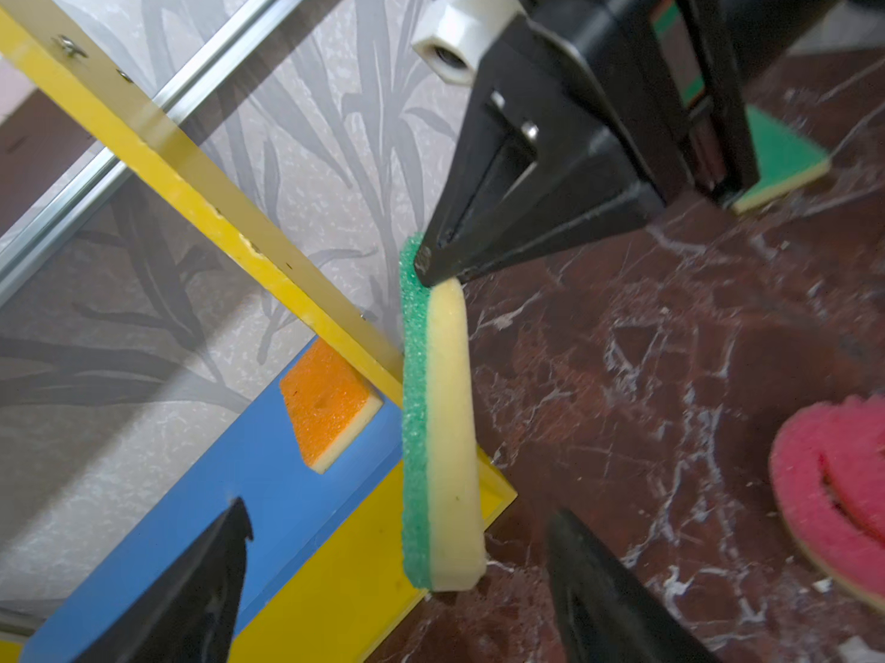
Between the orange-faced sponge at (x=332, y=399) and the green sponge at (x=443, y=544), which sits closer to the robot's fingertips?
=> The green sponge.
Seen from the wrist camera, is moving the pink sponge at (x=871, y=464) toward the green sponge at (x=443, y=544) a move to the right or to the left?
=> Left.
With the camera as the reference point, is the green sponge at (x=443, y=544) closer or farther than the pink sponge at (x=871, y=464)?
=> Closer.
